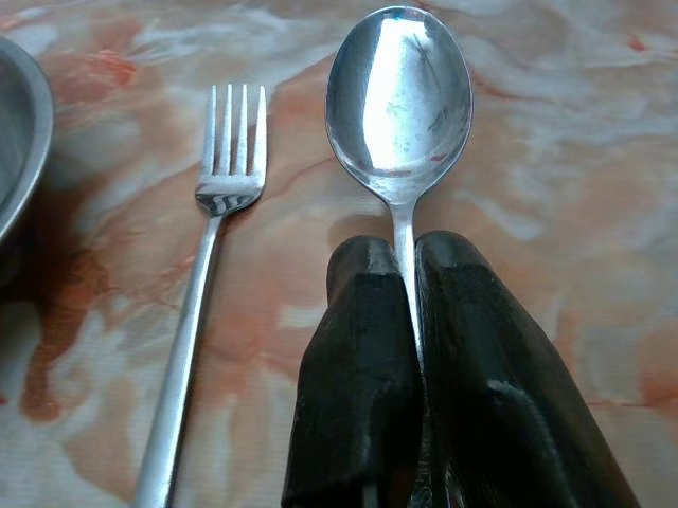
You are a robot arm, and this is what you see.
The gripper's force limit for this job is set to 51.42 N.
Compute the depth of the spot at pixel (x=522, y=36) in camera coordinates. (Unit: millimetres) 218 mm.
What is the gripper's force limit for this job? The gripper's force limit is 51.42 N.
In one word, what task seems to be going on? Grasping
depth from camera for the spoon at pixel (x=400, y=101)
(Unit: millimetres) 130 mm.
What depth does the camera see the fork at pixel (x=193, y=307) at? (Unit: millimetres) 118 mm.
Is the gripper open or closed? The gripper looks nearly closed, with its fingers on either side of a thin handle.
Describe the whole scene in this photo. A metal fork and a metal spoon lie on a surface with an orange and white marbled pattern. Two black gripper fingers are at the spoon's handle, and the curved rim of a metal container shows at the left edge.
